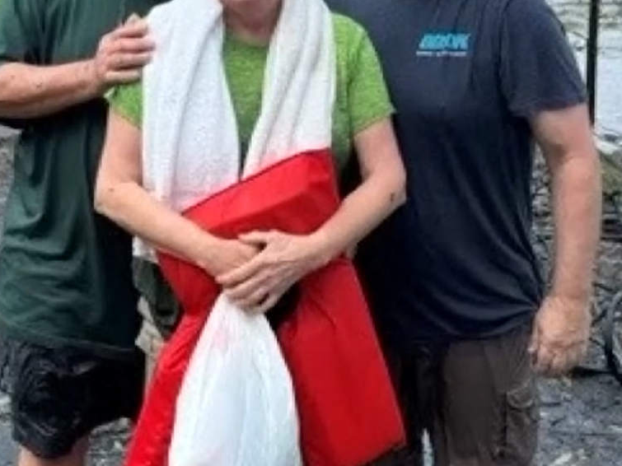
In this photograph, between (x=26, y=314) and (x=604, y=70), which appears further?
(x=604, y=70)

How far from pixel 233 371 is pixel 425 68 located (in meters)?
0.74

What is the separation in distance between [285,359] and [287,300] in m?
0.11

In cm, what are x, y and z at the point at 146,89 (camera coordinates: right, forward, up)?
(-32, 275, 28)

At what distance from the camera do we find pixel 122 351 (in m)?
3.09

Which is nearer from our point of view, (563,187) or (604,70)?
(563,187)

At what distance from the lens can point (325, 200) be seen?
8.95 ft

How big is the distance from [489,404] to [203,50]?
0.99 meters

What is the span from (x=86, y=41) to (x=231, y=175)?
0.51 metres

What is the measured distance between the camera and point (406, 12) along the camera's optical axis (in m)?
2.96

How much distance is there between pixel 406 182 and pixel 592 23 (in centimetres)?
1277

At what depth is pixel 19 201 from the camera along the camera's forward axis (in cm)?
315

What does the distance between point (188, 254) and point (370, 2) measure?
0.71 metres

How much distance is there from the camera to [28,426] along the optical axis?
10.3ft

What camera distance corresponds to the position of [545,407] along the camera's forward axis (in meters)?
5.55

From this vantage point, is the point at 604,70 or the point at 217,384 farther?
the point at 604,70

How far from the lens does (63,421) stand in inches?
124

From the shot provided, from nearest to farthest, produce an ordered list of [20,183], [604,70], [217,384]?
1. [217,384]
2. [20,183]
3. [604,70]

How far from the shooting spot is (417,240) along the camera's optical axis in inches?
119

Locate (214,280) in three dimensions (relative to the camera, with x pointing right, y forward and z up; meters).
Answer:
(-0.18, 2.69, -0.09)

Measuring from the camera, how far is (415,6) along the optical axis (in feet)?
9.72

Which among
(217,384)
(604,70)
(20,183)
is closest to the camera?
(217,384)

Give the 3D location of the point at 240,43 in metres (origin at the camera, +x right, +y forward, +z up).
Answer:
(-0.14, 2.83, 0.37)
